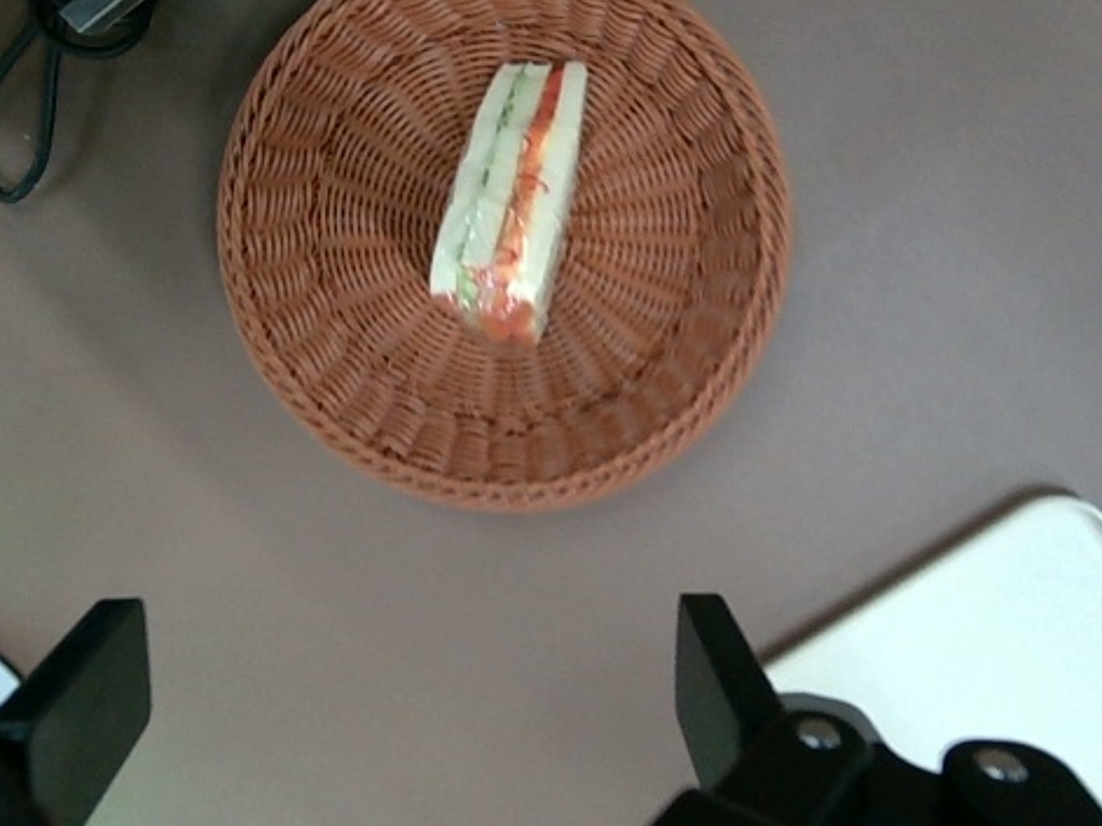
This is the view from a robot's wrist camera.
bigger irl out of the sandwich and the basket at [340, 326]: the basket
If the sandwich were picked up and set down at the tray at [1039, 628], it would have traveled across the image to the right.
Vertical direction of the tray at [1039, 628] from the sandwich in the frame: down
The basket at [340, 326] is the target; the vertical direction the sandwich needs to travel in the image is down.
